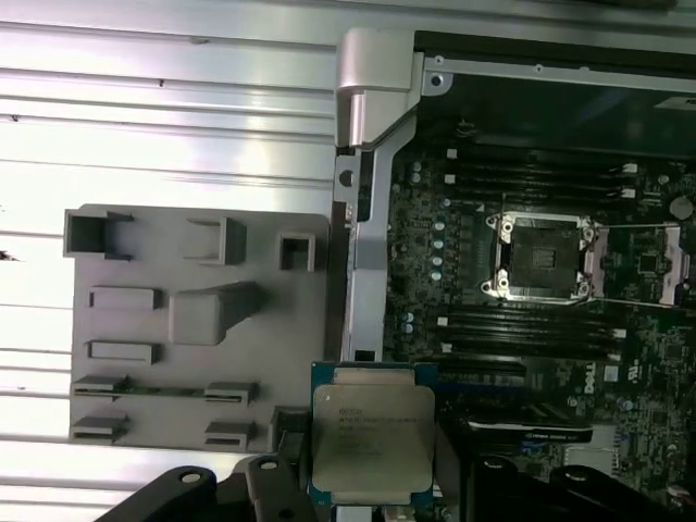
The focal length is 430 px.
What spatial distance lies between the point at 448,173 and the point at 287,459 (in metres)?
0.297

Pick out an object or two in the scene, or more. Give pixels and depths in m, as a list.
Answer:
- cpu (370, 430): 0.145 m

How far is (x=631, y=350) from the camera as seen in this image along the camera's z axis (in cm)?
36.9

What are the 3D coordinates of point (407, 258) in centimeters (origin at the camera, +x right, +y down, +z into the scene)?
(5.0, -0.7, 36.4)

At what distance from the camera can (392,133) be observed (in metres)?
0.224

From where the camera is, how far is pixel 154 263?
0.368 m

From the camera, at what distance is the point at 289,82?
0.374 m

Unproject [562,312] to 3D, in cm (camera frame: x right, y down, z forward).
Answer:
(18.4, 3.9, 36.5)

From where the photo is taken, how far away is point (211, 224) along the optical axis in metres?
0.352

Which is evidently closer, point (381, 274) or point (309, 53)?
point (381, 274)

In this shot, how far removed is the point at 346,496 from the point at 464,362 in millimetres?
240

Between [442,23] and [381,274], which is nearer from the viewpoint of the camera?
[381,274]

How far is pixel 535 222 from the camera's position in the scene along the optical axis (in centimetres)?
36.3

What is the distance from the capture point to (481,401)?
0.347 metres

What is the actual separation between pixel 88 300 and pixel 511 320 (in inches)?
14.24

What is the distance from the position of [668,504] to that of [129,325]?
493mm

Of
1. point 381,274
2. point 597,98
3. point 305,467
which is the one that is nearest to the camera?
point 305,467

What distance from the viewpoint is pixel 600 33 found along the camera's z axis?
376mm
